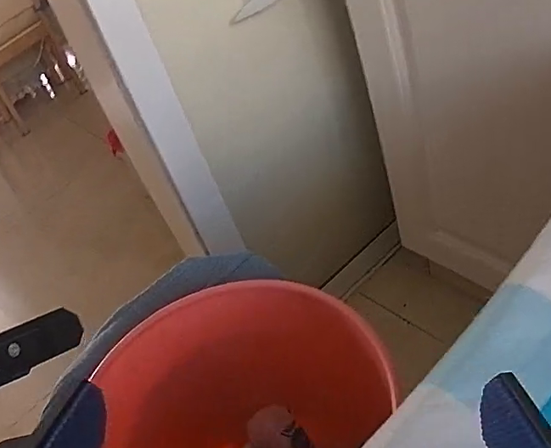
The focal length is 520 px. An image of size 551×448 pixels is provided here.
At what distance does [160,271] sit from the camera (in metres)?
1.23

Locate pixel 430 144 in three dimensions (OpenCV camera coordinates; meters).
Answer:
(0.204, -0.106, 0.667)

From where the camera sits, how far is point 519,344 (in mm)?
171

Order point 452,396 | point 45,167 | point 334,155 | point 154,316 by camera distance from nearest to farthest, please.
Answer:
point 452,396, point 154,316, point 334,155, point 45,167

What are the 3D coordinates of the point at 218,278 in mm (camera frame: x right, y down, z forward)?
(-47, 45, 431)

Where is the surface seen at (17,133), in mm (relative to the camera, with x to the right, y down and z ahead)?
(-1289, -459, 2360)

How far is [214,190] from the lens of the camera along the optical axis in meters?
0.68

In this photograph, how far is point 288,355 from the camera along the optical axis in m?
0.38

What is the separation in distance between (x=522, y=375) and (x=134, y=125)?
1.803 feet

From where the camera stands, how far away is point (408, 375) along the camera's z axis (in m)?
0.81

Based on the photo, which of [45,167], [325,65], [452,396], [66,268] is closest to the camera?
[452,396]

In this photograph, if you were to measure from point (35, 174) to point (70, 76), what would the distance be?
2.697ft

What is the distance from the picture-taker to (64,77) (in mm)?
2511

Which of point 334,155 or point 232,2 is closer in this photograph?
point 232,2

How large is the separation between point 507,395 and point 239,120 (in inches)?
25.18

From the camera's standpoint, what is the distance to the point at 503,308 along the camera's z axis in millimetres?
186

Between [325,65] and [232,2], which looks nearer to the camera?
[232,2]

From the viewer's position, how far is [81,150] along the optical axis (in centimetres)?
192.0

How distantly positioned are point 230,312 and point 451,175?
42.7 cm

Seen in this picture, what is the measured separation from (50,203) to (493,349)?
1.75 m

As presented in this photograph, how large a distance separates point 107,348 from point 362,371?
20.8cm

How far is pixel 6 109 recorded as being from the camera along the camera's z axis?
7.631 feet
